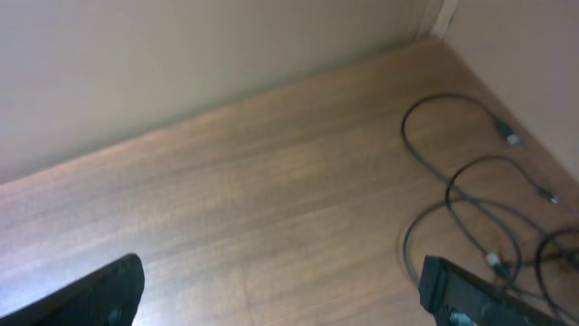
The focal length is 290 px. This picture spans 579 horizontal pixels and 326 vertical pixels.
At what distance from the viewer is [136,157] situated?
512 millimetres

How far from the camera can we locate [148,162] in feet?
1.656

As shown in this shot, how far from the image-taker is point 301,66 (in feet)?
1.807

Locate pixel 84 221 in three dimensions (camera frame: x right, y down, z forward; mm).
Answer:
(-323, 95, 466)

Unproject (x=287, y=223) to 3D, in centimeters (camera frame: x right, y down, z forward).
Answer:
(0.1, 8.9, 43.2)

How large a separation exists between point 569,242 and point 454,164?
0.544ft

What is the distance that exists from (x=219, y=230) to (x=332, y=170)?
19.5cm

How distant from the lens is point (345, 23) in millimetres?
500

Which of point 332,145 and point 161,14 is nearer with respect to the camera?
point 161,14

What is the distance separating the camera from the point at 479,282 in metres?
0.072

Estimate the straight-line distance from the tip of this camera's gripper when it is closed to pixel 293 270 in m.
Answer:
0.326

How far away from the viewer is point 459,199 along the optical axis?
0.423 metres

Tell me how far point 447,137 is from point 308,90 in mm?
248

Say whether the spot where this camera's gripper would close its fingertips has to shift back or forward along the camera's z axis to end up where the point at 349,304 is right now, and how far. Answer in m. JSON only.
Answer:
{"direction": "forward", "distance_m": 0.279}

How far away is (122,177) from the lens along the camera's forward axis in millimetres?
496

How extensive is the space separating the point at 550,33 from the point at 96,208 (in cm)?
70.5

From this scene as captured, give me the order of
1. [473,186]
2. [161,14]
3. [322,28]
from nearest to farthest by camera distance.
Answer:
[161,14]
[473,186]
[322,28]

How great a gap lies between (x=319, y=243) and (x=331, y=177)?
0.104 meters

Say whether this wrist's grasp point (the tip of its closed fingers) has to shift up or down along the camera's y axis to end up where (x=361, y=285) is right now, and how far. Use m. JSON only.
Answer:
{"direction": "down", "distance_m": 0.127}

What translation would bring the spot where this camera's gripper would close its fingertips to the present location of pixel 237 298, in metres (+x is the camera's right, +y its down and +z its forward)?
(-0.065, 0.147, 0.295)

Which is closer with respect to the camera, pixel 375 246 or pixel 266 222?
pixel 375 246

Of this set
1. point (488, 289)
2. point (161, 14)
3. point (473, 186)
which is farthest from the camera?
point (473, 186)

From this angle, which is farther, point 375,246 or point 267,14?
point 267,14

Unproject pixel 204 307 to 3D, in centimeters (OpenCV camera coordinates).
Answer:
(-11.0, 19.4, 39.0)

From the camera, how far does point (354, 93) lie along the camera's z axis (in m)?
0.530

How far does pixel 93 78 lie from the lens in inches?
16.89

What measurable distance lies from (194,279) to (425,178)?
36.8 cm
